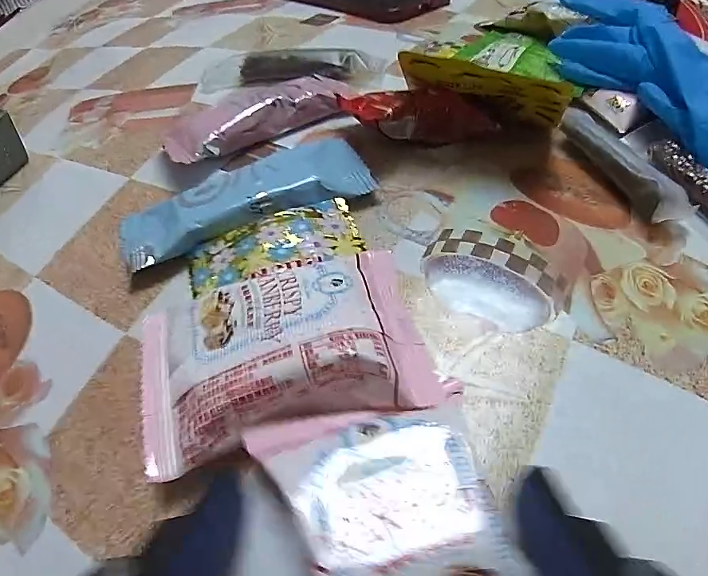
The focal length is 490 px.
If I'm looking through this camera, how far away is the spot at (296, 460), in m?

0.107 m

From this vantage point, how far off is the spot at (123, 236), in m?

0.175 m

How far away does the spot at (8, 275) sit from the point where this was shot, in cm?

17.7 cm

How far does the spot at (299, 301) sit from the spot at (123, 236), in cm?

9.3 cm

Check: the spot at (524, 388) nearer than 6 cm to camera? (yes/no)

No

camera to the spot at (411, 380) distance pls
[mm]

115 mm

